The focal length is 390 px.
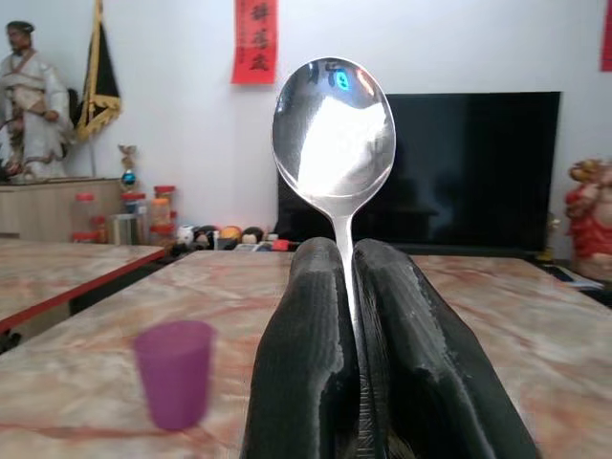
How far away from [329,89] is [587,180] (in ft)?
5.263

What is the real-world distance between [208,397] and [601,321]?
569mm

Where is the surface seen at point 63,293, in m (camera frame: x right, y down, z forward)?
(-0.456, 0.124, 0.726)

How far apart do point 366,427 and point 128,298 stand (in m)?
0.696

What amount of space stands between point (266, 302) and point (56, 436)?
0.353m

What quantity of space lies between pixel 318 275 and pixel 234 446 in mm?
303

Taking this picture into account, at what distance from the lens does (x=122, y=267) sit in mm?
910

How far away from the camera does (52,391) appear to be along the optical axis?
39.8 centimetres

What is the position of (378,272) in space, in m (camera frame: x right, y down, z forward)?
(0.014, 0.009, 0.076)

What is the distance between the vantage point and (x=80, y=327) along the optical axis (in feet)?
1.813

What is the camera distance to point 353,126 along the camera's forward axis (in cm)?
11.9

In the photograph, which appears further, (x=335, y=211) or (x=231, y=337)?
(x=231, y=337)

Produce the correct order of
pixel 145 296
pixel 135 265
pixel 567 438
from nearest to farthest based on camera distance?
1. pixel 567 438
2. pixel 145 296
3. pixel 135 265

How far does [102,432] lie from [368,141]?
35.5 centimetres

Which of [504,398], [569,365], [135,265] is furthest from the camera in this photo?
[135,265]

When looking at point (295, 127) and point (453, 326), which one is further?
point (295, 127)

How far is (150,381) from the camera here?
1.048 feet

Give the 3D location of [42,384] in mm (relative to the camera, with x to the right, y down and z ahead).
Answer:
(-279, 167, 410)

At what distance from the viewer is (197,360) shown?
0.325 meters

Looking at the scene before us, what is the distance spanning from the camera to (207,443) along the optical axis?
0.322 metres

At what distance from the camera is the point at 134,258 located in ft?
3.211

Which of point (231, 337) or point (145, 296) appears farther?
point (145, 296)

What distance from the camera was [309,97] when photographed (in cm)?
12.2
